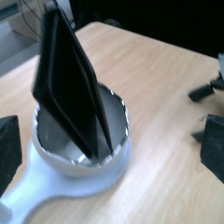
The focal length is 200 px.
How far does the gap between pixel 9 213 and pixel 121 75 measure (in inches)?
13.68

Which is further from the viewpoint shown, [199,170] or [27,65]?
[27,65]

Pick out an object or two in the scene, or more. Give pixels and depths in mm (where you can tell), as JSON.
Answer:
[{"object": "case", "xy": [65, 84]}, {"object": "bowl", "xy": [117, 121], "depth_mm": 303}]

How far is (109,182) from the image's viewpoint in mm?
289

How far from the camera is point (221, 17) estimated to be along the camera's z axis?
2.405 ft

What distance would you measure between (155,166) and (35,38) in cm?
176.1

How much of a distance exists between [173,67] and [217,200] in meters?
0.30

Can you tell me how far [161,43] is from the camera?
22.06 inches

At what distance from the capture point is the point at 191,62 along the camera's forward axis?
499mm

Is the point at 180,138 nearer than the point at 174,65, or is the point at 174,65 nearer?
the point at 180,138

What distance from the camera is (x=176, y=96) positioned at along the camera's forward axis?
42.3cm

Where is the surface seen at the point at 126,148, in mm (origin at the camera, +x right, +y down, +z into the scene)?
(22, 59, 327)

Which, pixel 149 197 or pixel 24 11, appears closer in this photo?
pixel 149 197

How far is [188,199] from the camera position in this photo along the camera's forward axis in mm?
288

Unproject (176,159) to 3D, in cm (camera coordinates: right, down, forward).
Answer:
(10.0, 7.4, 32.9)

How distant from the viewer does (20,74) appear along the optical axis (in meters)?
0.48

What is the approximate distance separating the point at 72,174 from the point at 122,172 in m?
0.09

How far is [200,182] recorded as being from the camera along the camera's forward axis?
0.997ft
